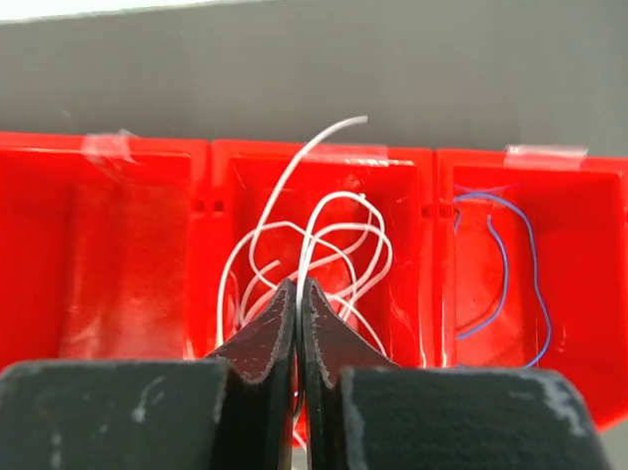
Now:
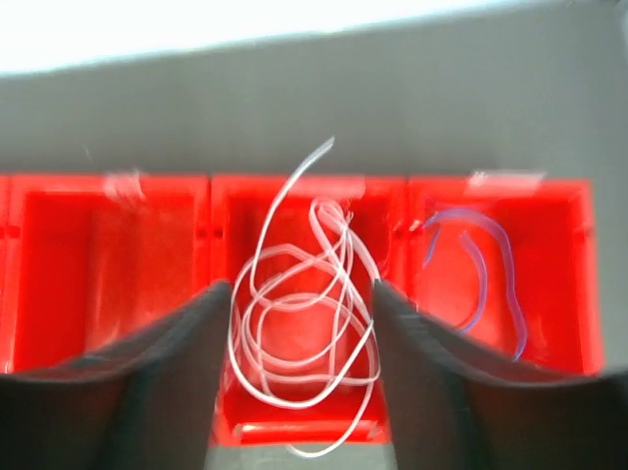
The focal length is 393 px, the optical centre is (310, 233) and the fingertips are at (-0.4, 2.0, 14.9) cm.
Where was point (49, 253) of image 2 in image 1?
[20, 226]
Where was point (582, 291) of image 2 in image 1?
[624, 281]
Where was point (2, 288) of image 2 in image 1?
out of view
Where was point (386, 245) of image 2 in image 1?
[409, 226]
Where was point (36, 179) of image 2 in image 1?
[5, 136]
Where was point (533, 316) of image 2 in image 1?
[559, 311]
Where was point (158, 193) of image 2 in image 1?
[148, 156]
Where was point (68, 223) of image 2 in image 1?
[42, 191]
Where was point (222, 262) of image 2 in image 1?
[222, 241]
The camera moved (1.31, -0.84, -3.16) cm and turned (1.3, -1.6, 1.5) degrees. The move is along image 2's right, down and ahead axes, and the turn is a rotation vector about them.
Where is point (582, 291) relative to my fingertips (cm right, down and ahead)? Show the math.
In image 1: (624, 281)
Lens distortion: small
Corrected for the turn = (624, 281) rotated by (-1.3, 1.6, -1.5) degrees = (645, 283)
Parallax in x = 645 - 582 = 63 px
Pixels from centre = 645 - 310 = 335 px
Depth = (focal length × move right - pixels from centre × move ahead) / parallax = (393 × 1.31 - 335 × (-3.16)) / 63 = (514.83 - (-1058.6)) / 63 = 1573.43 / 63 = 25.0 cm
Right of the camera ≈ 17.6 cm
Down from the camera ≈ 3.8 cm
Offset = (right, down, depth) - fingertips = (17.6, 3.8, 25.0) - (-0.4, 2.0, 14.9) = (18.0, 1.8, 10.1) cm
If I closed now, would that point be between the fingertips? no
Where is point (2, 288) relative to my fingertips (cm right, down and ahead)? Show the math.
In image 1: out of view, so can't triangulate
Depth ≈ 22.7 cm
Right of the camera ≈ -18.1 cm
Down from the camera ≈ 3.2 cm
Offset = (right, down, depth) - fingertips = (-18.1, 3.2, 22.7) - (-0.4, 2.0, 14.9) = (-17.7, 1.2, 7.8) cm
If I closed now, would that point be between the fingertips? no
